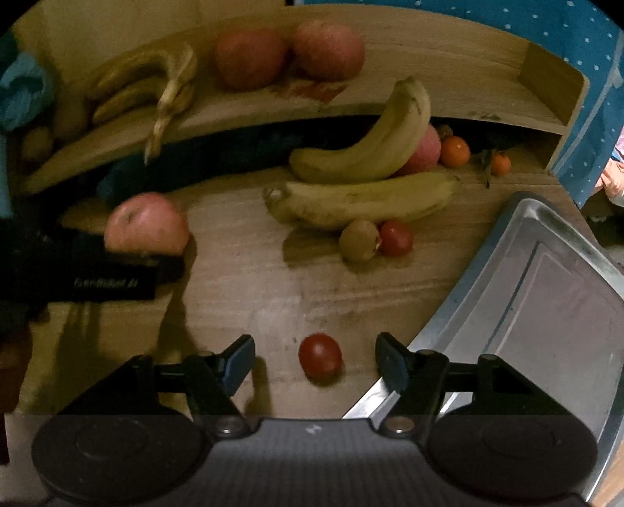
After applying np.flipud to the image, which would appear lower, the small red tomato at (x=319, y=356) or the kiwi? The kiwi
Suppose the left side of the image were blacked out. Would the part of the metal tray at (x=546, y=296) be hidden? No
